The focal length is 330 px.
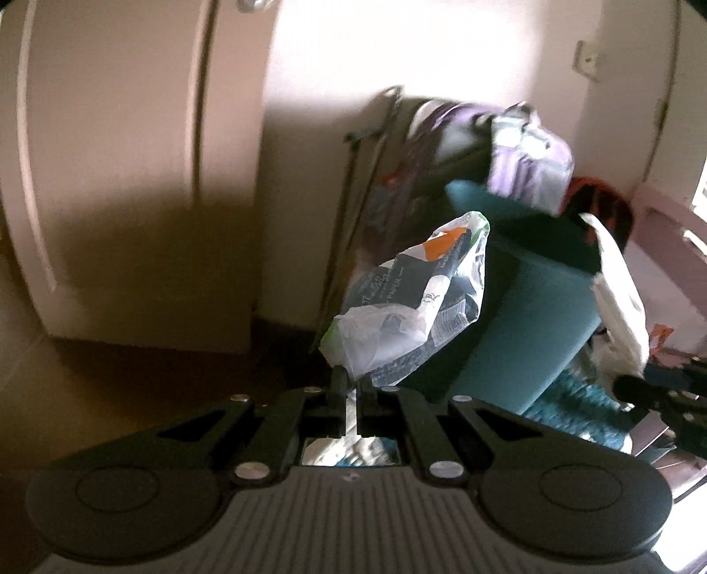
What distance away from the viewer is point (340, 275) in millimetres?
764

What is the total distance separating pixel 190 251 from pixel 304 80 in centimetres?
47.2

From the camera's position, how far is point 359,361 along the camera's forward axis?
134 millimetres

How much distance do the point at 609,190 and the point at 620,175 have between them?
0.322ft

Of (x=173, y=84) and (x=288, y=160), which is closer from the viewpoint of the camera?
(x=173, y=84)

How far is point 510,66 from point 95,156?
3.072 ft

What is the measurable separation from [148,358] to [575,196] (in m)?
1.226

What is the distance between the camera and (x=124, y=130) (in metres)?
0.515

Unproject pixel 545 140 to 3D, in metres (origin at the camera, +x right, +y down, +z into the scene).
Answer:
(0.334, -0.261, 0.451)

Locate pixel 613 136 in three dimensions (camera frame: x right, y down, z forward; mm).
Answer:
(659, -392, 560)

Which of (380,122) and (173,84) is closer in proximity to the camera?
(173,84)

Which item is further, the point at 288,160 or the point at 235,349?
the point at 235,349

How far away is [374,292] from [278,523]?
0.114m

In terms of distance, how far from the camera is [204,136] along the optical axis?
1.860ft

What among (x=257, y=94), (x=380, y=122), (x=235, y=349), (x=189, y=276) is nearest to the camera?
(x=257, y=94)

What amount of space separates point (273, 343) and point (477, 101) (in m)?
0.862

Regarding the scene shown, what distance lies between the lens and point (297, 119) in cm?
65.7

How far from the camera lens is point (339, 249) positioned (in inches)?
29.30

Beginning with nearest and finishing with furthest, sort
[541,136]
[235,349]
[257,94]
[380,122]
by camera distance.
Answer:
[541,136], [257,94], [380,122], [235,349]

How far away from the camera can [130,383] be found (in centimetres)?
77.6

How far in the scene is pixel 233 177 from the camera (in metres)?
0.635

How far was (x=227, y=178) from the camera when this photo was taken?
2.076 feet

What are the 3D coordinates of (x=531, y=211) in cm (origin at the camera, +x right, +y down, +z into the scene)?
(28.0, -12.6, 44.7)
